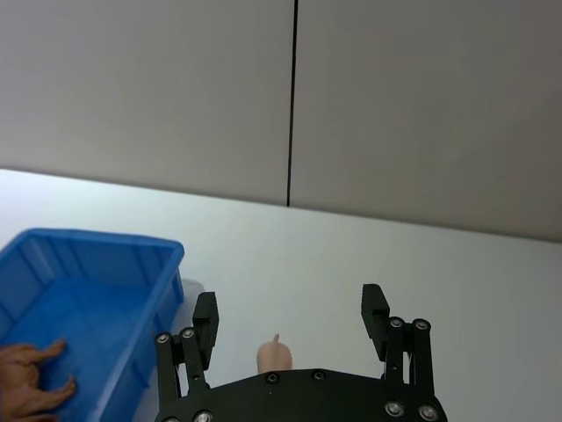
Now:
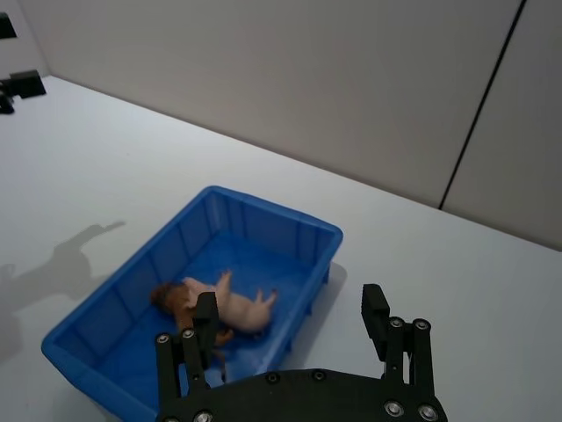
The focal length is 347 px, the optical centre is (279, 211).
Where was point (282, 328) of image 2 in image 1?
[120, 360]
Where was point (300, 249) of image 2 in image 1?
[146, 274]
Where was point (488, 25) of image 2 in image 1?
[272, 35]
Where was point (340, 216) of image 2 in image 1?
[187, 233]
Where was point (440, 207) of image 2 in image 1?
[287, 203]
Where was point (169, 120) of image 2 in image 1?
out of view
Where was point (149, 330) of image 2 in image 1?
out of view
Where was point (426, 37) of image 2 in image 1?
[225, 50]
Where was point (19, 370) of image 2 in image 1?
out of view
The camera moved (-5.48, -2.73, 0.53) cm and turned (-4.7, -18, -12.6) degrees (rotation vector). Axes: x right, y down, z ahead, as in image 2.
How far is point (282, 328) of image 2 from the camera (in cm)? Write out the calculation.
Match in image 1: (120, 360)
Lens distortion: small
With the camera's turn undone = (120, 360) rotated by (4.7, 18, 12.6) degrees = (219, 293)
Shift in x = 219 − 282 = -63 px
Pixels from centre = 219 − 279 = -60 px
Depth = (focal length × move right − pixels from centre × move ahead) ÷ shift = (347 × (-5.48) − (-60) × 0.53) ÷ (-63) = (-1901.56 − (-31.8)) ÷ (-63) = -1869.76 ÷ (-63) = 29.7 cm
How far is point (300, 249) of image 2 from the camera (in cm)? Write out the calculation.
Match in image 1: (146, 274)
Lens distortion: small
With the camera's turn undone = (146, 274) rotated by (4.7, 18, 12.6) degrees = (254, 225)
Shift in x = 254 − 300 = -46 px
Pixels from centre = 254 − 279 = -25 px
Depth = (focal length × move right − pixels from centre × move ahead) ÷ shift = (347 × (-5.48) − (-25) × 0.53) ÷ (-46) = (-1901.56 − (-13.25)) ÷ (-46) = -1888.31 ÷ (-46) = 41.1 cm
